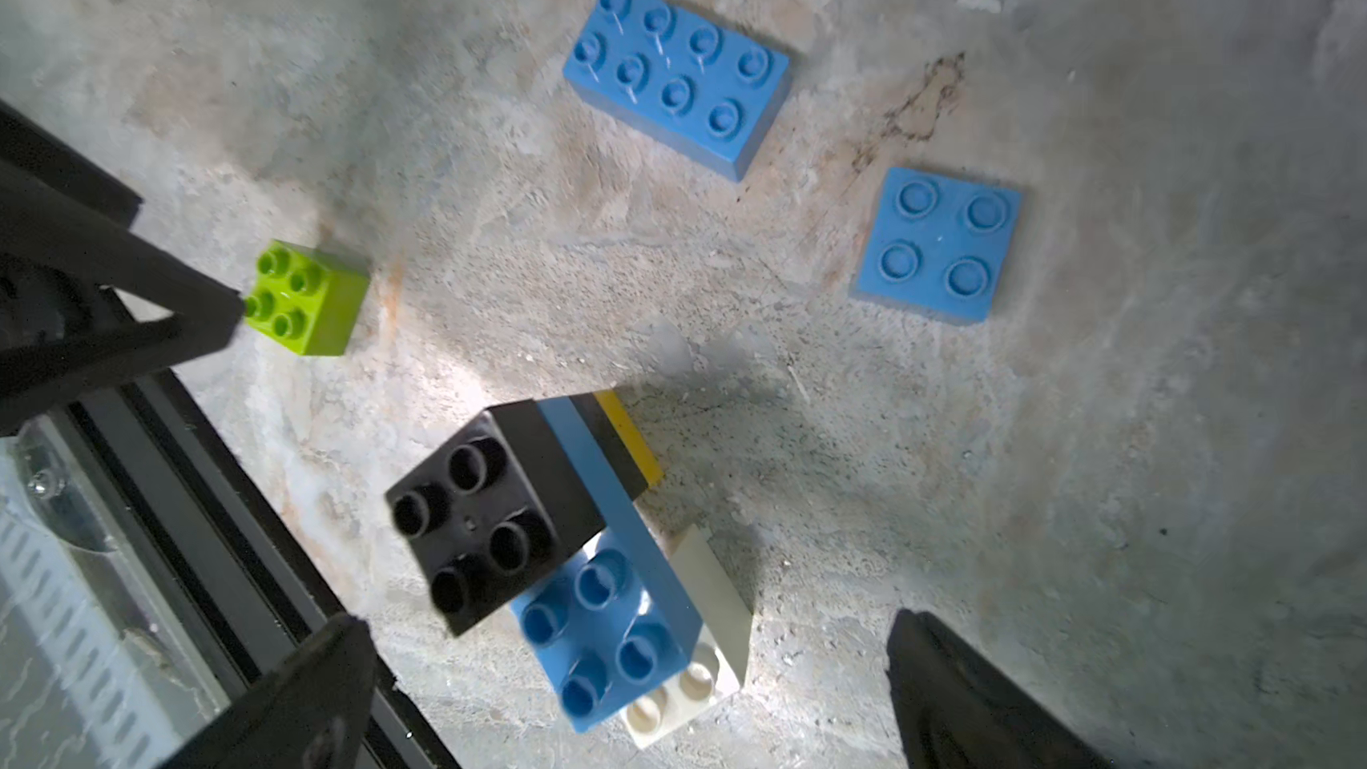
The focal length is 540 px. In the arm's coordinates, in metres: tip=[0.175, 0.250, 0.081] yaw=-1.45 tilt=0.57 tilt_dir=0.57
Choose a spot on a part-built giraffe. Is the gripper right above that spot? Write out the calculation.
Part-built giraffe: pixel (587, 574)
Going straight down, the gripper lands at: (648, 597)
Error right in the image ≈ -0.013 m
Error up in the image ≈ 0.004 m
Image right, in the arm's axes = (cos(yaw), sin(yaw)) = (cos(-1.45), sin(-1.45)) = (0.121, -0.993)
Image up, in the arm's axes = (-sin(yaw), cos(yaw)) = (0.993, 0.121)
Move = error right × image right + error up × image up = -0.013 × (0.121, -0.993) + 0.004 × (0.993, 0.121) = (0.002, 0.013) m
New position = tip + move = (0.175, 0.250) + (0.002, 0.013) = (0.177, 0.263) m
Distance to move = √(0.002² + 0.013²) = 0.013 m
Lined up (within 0.02 m)? 0.013 < 0.02, so yes
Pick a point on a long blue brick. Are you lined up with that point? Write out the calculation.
Long blue brick: pixel (679, 75)
Going straight down, the gripper lands at: (648, 597)
Error right in the image ≈ 0.000 m
Error up in the image ≈ 0.122 m
Image right, in the arm's axes = (cos(yaw), sin(yaw)) = (cos(-1.45), sin(-1.45)) = (0.121, -0.993)
Image up, in the arm's axes = (-sin(yaw), cos(yaw)) = (0.993, 0.121)
Move = error right × image right + error up × image up = 0.000 × (0.121, -0.993) + 0.122 × (0.993, 0.121) = (0.121, 0.015) m
New position = tip + move = (0.175, 0.250) + (0.121, 0.015) = (0.296, 0.265) m
Distance to move = √(0.121² + 0.015²) = 0.122 m
Lined up (within 0.02 m)? 0.122 ≥ 0.02, so no
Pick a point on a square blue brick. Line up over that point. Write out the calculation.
Square blue brick: pixel (937, 243)
Going straight down, the gripper lands at: (648, 597)
Error right in the image ≈ 0.066 m
Error up in the image ≈ 0.076 m
Image right, in the arm's axes = (cos(yaw), sin(yaw)) = (cos(-1.45), sin(-1.45)) = (0.121, -0.993)
Image up, in the arm's axes = (-sin(yaw), cos(yaw)) = (0.993, 0.121)
Move = error right × image right + error up × image up = 0.066 × (0.121, -0.993) + 0.076 × (0.993, 0.121) = (0.083, -0.056) m
New position = tip + move = (0.175, 0.250) + (0.083, -0.056) = (0.258, 0.194) m
Distance to move = √(0.083² + (-0.056)²) = 0.100 m
Already lined up (within 0.02 m)? 0.100 ≥ 0.02, so no
